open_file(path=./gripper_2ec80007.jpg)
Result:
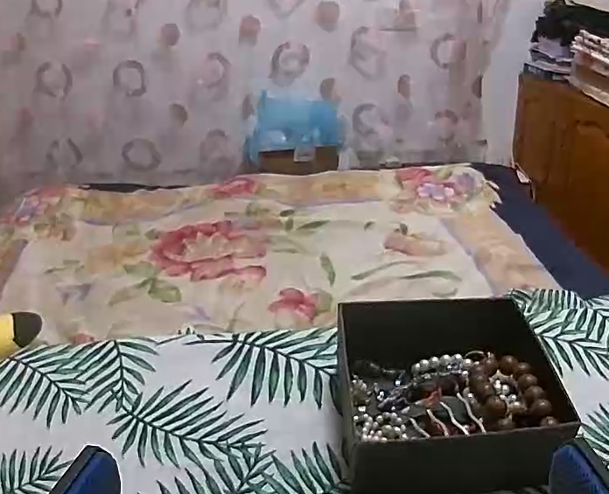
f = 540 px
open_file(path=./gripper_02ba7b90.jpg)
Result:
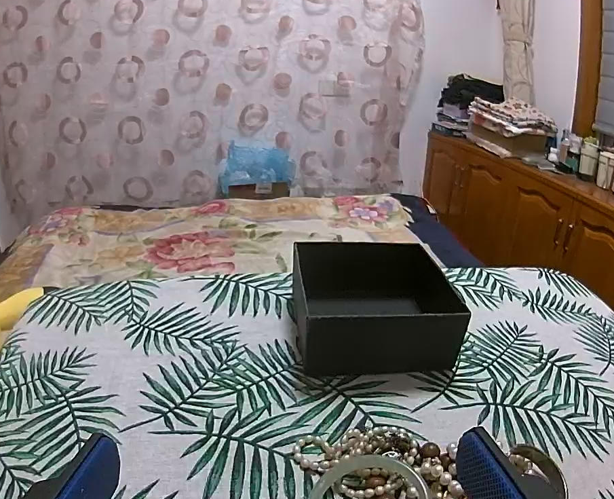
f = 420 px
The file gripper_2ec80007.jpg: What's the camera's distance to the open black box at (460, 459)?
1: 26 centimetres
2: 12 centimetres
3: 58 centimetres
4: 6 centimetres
1: 26 centimetres
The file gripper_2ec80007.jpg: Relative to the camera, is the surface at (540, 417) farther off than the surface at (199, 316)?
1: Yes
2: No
2: No
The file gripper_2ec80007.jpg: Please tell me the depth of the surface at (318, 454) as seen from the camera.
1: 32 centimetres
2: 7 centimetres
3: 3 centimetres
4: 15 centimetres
1: 32 centimetres
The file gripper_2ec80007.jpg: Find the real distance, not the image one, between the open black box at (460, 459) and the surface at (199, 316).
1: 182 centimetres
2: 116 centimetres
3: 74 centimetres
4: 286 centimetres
3: 74 centimetres
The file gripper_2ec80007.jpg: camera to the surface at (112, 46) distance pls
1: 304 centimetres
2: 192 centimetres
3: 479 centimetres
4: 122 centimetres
2: 192 centimetres
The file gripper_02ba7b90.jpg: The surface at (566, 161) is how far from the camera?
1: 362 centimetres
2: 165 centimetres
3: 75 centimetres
2: 165 centimetres
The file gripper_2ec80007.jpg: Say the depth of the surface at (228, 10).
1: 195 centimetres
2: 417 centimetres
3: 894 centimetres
1: 195 centimetres
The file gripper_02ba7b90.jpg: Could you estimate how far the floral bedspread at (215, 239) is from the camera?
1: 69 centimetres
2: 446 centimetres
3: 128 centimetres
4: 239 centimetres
3: 128 centimetres
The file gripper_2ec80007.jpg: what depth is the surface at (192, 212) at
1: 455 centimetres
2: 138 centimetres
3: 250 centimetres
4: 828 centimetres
2: 138 centimetres
